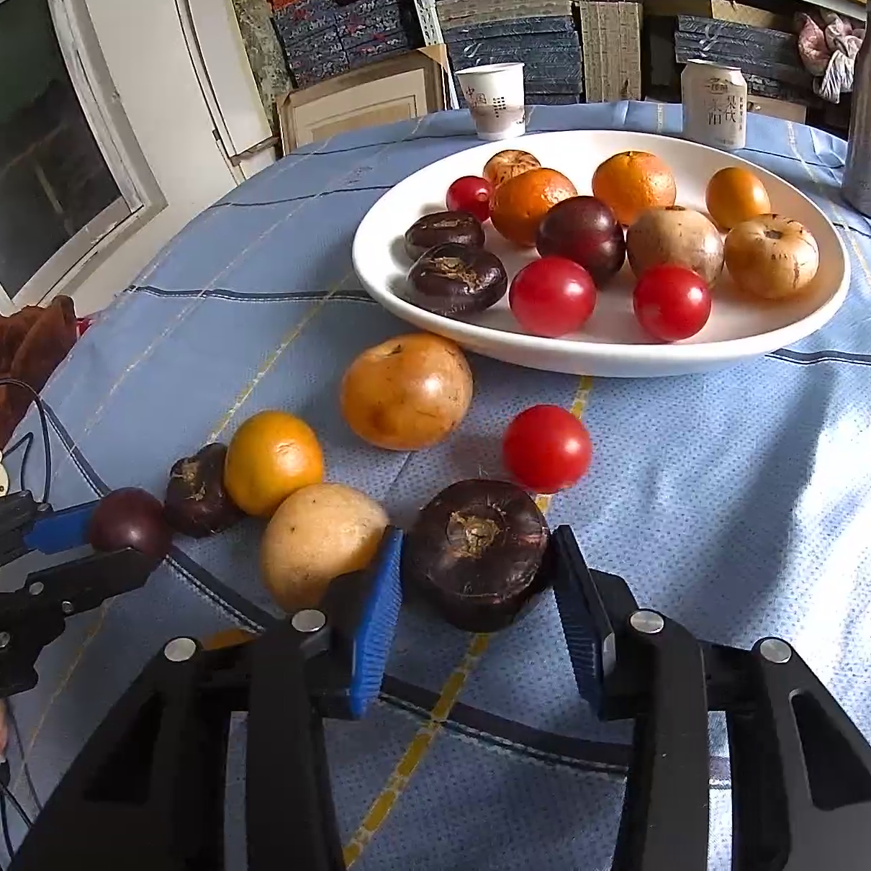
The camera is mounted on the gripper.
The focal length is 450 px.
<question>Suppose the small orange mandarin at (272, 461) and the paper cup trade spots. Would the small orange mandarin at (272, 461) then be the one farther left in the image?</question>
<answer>No.</answer>
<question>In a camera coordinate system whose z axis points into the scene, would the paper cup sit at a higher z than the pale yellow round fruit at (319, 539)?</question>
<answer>Yes.</answer>
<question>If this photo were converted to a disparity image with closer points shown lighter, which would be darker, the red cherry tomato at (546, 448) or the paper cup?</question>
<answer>The paper cup.</answer>
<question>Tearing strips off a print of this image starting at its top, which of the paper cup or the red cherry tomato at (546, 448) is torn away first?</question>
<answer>The paper cup.</answer>
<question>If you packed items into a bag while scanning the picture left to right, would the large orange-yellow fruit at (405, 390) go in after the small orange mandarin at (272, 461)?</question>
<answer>Yes.</answer>
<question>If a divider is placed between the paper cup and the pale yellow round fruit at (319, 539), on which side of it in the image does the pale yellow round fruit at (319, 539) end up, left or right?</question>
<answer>Left.</answer>
